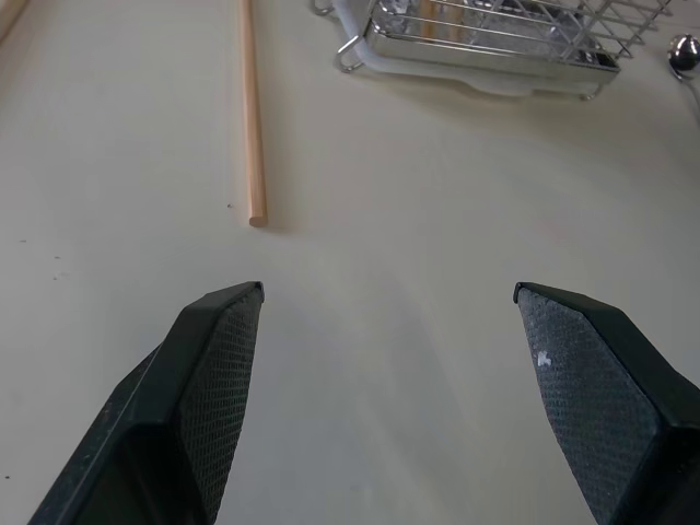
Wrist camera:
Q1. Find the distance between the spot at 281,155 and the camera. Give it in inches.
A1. About 7.5 inches.

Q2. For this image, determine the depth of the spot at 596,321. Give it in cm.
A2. About 7.4 centimeters.

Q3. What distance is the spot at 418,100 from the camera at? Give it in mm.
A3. About 253 millimeters.

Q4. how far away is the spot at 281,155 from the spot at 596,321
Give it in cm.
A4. About 15.0 centimeters.

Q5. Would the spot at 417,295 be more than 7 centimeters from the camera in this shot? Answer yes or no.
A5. Yes.

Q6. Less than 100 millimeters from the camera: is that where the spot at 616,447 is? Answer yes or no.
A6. Yes.

